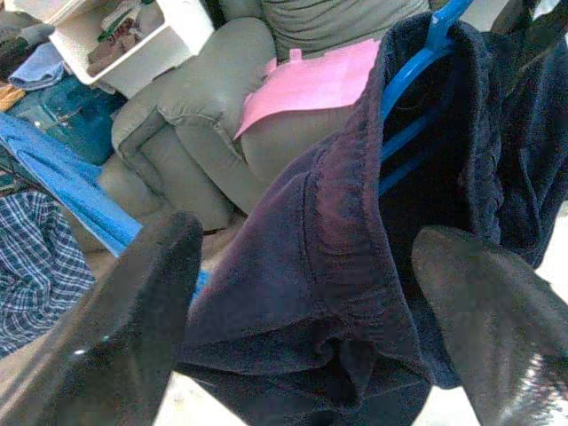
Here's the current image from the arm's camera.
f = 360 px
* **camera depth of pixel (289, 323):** 5.3 inches.
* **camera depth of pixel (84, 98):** 41.2 inches.
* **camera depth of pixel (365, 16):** 43.0 inches.
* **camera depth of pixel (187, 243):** 3.4 inches.
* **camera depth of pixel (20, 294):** 20.4 inches.
